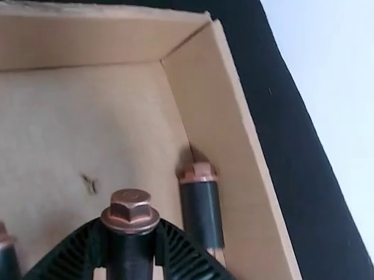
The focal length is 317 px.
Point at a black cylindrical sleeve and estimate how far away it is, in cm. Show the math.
Position in the image: (129, 264)
Opposite edges: (106, 270), (152, 271)
Size in pixels = sqrt((152 - 106)^2 + (271 - 270)^2) = 46 px
Real size ≈ 1.7 cm
Depth = focal length * real size / size in pixels = 317 * 1.7 / 46 = 11.7 cm
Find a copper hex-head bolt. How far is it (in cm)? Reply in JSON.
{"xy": [129, 210], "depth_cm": 11.0}
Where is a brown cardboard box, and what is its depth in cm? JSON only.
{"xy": [226, 140], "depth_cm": 16.6}
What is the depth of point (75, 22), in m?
0.124
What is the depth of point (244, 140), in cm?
15.7
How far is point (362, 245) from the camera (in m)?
0.268
